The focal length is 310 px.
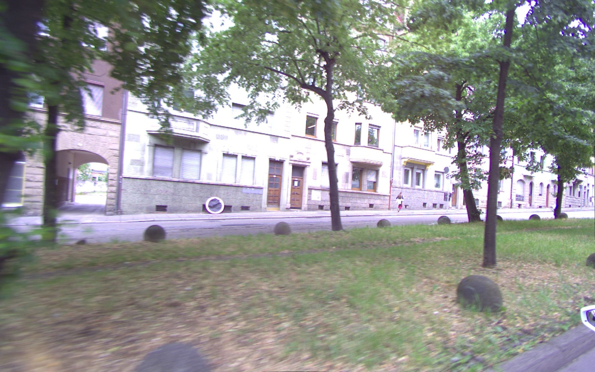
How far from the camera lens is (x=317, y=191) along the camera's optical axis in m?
21.4

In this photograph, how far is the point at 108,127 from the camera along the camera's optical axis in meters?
15.1

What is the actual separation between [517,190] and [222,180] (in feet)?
116

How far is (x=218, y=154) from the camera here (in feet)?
58.6

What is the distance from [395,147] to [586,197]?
43821 millimetres

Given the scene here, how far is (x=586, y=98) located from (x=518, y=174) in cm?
3000

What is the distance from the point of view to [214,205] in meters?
17.5

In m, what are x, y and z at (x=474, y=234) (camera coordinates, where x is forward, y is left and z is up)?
(8.14, -4.66, -1.18)

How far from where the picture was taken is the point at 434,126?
46.2 ft

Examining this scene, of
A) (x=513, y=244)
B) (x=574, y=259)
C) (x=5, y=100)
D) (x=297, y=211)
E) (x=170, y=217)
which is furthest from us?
(x=297, y=211)

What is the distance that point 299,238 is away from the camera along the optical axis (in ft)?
23.8

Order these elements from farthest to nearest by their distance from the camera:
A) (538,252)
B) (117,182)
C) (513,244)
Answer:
(117,182) > (513,244) > (538,252)

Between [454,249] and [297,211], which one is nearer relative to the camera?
[454,249]

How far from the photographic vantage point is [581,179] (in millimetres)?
46450

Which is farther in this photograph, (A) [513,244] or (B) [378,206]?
(B) [378,206]

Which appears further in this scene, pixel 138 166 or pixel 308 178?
pixel 308 178

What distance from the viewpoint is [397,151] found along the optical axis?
83.2ft

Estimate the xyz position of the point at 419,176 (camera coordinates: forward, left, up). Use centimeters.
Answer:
(2714, -1068, 100)

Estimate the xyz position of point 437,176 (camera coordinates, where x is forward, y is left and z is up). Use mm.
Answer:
(28919, -13066, 1107)

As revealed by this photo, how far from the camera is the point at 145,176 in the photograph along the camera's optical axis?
627 inches

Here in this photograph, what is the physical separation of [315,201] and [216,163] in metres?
7.26

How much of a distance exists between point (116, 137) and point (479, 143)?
16366 mm

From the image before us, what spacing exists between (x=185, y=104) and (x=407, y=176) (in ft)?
73.5
